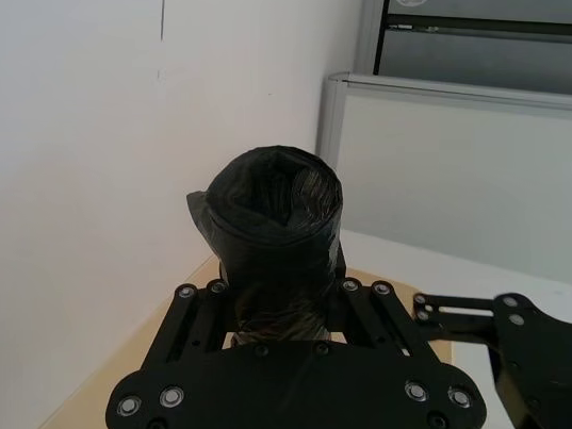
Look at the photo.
Which of the point at x=491, y=13 and the point at x=42, y=228 is at the front, depth-wise? point at x=42, y=228
How far back from the lens is the point at x=364, y=314 (cm)? Round it. 15
Can you tell me which is farther away, the point at x=175, y=209 or the point at x=540, y=184? point at x=540, y=184
Say the depth of the point at x=131, y=390. I need it in cm. Round it. 11
